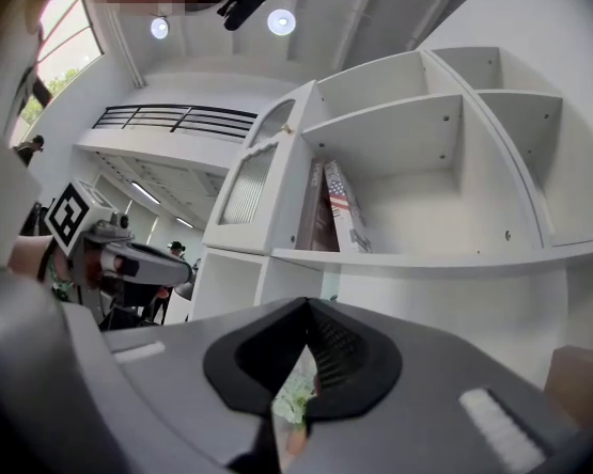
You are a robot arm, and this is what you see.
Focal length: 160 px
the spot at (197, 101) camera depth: 2.34 meters
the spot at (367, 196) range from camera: 0.47 meters
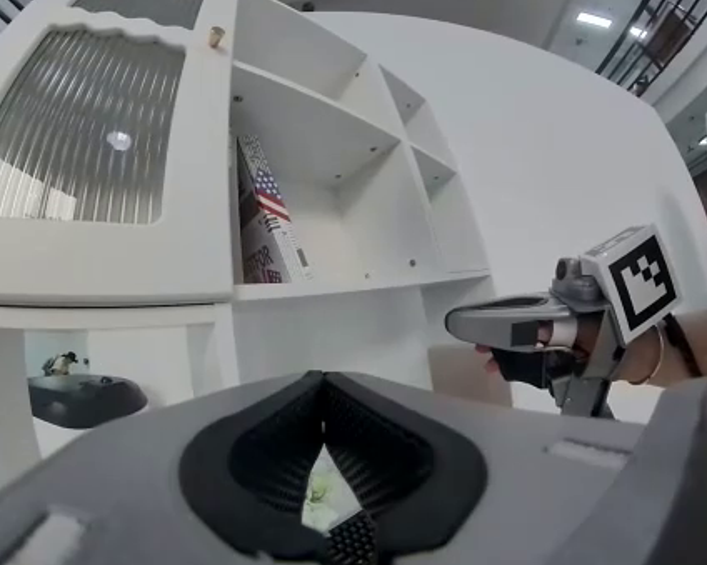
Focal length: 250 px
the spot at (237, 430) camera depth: 0.06 meters
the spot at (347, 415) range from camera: 0.09 meters
